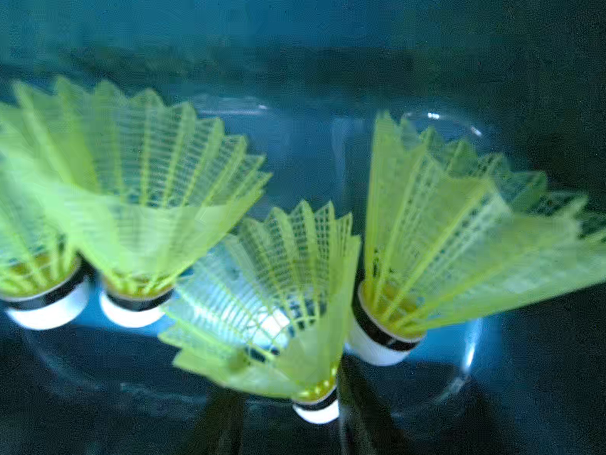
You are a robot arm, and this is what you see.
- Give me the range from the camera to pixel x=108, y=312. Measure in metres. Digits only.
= 0.086
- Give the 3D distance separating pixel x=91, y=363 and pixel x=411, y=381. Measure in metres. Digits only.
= 0.156
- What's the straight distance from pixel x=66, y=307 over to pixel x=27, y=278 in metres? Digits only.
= 0.019
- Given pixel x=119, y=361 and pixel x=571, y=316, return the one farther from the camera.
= pixel x=119, y=361
